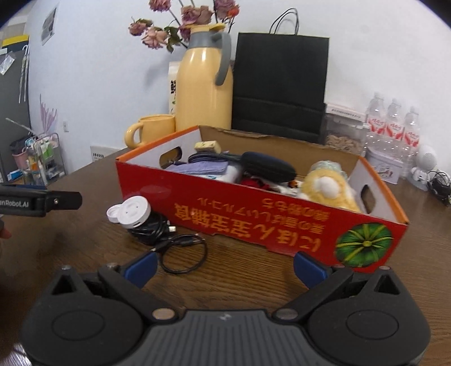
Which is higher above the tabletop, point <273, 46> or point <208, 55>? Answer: point <273, 46>
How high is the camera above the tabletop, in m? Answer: approximately 0.154 meters
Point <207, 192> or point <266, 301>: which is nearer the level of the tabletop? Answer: point <266, 301>
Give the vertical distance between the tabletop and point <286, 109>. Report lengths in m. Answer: approximately 0.111 meters
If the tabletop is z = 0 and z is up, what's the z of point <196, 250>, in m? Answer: approximately 0.000 meters
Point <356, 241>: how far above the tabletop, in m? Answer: approximately 0.041 meters
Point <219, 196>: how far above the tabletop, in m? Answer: approximately 0.057 meters
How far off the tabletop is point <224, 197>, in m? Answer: approximately 0.056 meters
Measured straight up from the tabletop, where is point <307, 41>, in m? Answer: approximately 0.309 meters
